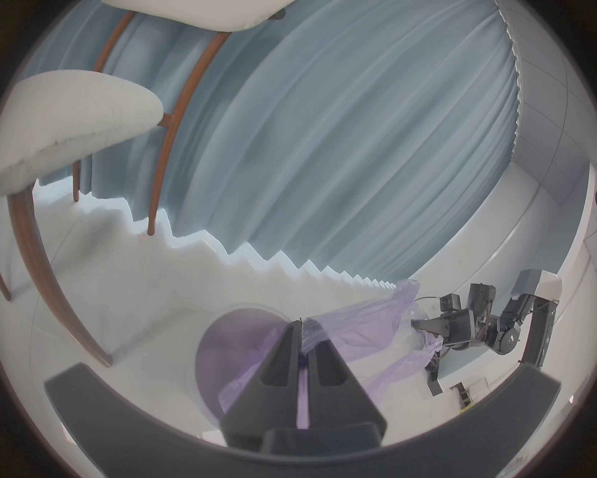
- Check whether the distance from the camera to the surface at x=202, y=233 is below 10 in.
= nope
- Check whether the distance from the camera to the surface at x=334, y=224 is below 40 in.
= yep
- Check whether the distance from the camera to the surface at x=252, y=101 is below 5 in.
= nope
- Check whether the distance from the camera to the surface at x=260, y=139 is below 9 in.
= nope
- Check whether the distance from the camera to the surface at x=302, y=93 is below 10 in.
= nope
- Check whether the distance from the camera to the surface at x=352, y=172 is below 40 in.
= yep
